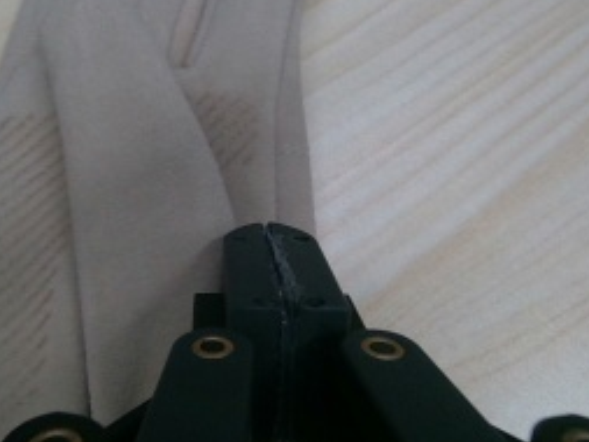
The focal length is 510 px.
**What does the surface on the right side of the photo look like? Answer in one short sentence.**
It is a pale surface with a wood-grain pattern.

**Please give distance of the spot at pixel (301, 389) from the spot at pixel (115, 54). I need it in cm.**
9.1 centimetres.

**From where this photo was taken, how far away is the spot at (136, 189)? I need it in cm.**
10.2 centimetres.

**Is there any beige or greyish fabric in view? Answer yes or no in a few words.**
Yes, on the left side.

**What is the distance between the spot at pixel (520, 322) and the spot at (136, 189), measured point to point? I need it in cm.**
9.0 centimetres.

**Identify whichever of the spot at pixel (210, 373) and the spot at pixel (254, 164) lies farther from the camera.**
The spot at pixel (254, 164).

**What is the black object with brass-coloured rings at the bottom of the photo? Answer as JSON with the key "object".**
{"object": "robot gripper"}

